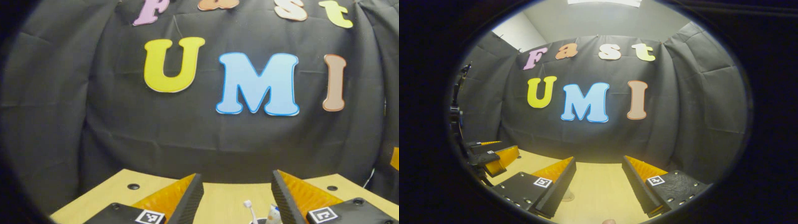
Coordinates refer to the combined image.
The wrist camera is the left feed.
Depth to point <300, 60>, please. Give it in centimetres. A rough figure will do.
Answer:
Around 51cm
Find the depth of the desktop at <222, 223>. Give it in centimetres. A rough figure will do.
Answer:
Around 37cm
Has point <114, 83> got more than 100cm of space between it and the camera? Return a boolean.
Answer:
False
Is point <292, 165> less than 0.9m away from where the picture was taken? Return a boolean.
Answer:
True
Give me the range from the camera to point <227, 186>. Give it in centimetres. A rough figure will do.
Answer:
Around 62cm
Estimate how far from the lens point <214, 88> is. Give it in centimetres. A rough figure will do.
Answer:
Around 62cm
